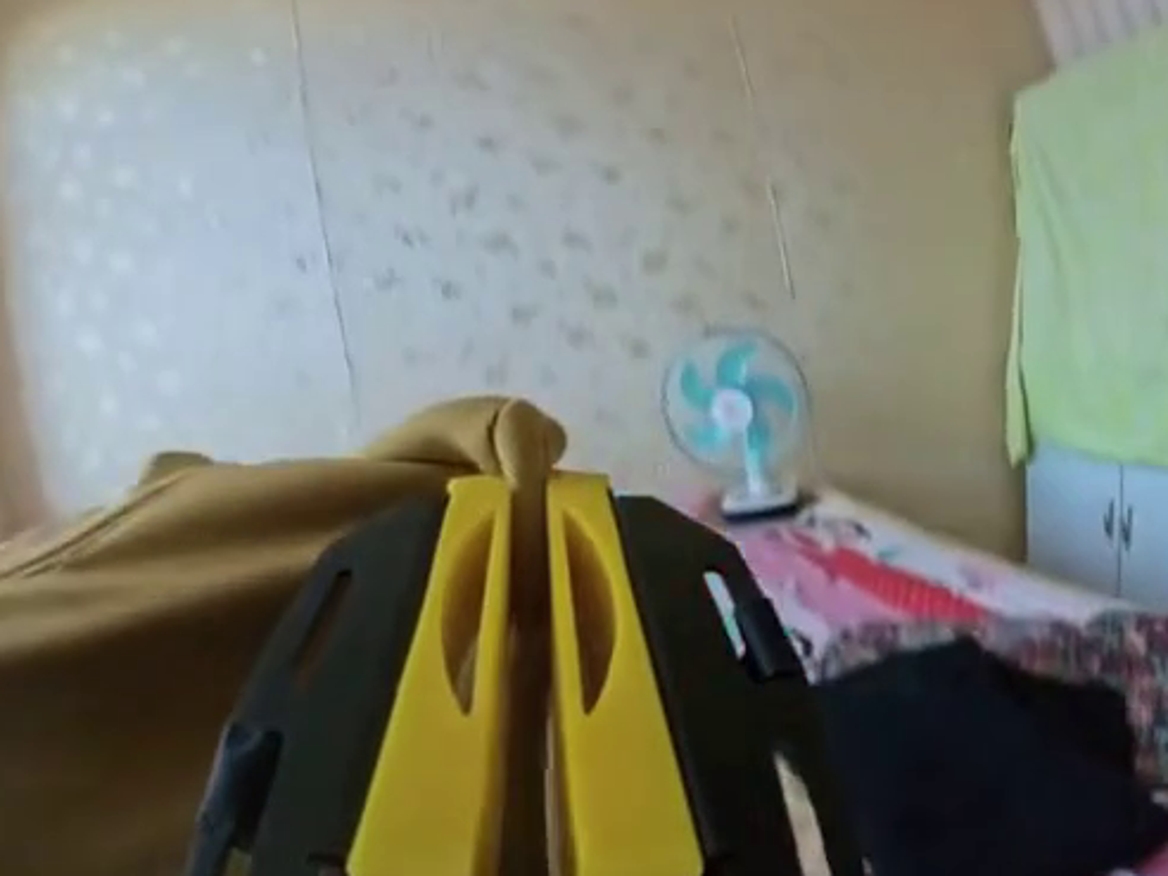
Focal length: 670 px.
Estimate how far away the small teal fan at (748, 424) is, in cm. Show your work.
True span ≈ 30.9 cm
Edge pixels: (668, 424), (805, 424)
Span in the image = 805 - 668 = 137 px
Distance from the camera = focal length * true span / span in the image = 670 * 30.9 / 137 = 151.1 cm
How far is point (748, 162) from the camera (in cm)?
149.8
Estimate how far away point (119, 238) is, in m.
1.509
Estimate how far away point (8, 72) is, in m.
1.383
